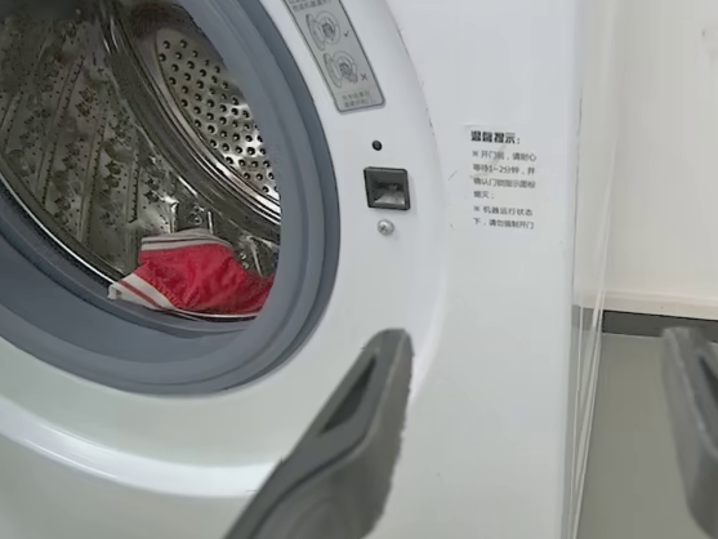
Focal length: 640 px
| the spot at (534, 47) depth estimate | 256 millimeters |
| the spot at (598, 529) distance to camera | 666 millimeters |
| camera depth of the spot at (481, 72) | 270 millimeters |
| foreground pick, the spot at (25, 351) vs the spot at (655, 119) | the spot at (25, 351) |
